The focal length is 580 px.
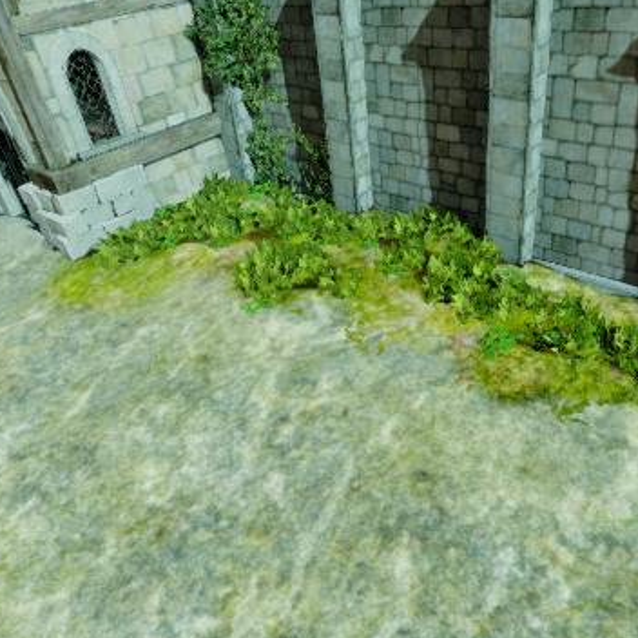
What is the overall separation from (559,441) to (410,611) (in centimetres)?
248

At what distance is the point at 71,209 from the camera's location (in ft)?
39.5

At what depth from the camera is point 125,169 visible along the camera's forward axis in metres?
12.6

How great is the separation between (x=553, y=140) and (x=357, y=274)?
3.86 m

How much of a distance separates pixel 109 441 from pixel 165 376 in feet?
4.22

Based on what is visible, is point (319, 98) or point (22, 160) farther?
point (22, 160)

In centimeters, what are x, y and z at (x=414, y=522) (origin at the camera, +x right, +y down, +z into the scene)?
(100, 203, 600)

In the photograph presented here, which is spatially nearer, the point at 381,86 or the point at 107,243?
the point at 381,86

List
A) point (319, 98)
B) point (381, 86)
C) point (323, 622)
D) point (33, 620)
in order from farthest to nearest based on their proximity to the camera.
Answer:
1. point (319, 98)
2. point (381, 86)
3. point (33, 620)
4. point (323, 622)

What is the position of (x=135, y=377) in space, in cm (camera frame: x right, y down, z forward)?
(-274, 84, 931)

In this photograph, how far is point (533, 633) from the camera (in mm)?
4958

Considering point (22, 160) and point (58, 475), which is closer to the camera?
point (58, 475)

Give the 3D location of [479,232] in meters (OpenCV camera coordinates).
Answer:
(2.89, -1.56, 10.01)

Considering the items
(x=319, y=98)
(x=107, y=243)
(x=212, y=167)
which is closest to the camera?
(x=319, y=98)

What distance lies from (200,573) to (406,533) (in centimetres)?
219

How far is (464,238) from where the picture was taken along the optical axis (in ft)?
32.4

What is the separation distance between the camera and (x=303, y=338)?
8.89m

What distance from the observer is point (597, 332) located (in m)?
7.57

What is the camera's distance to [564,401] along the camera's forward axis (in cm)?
684

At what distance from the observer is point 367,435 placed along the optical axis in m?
7.09

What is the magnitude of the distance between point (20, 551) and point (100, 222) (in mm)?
7261

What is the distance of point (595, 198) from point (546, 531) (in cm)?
531

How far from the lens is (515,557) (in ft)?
18.0
